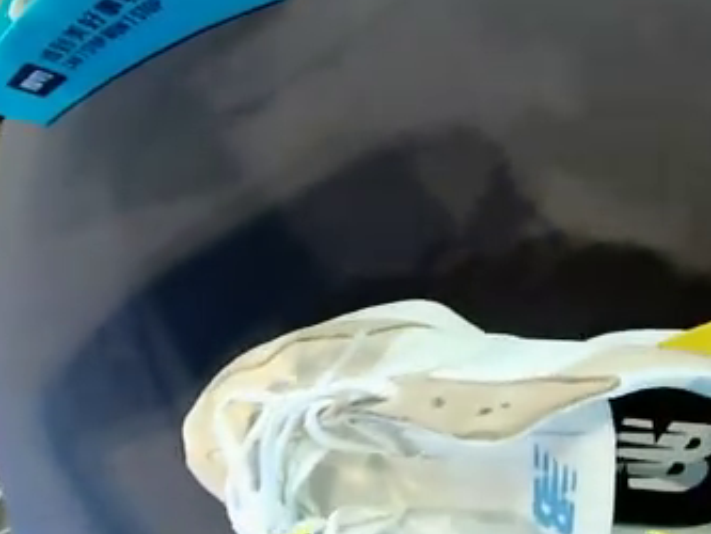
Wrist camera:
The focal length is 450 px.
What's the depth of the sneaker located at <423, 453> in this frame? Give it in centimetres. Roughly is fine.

13 cm

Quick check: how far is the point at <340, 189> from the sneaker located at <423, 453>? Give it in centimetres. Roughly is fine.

16 cm

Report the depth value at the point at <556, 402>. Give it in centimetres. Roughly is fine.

10 cm

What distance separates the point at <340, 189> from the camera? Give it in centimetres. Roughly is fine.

25 cm

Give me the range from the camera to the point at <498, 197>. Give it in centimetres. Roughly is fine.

21 cm

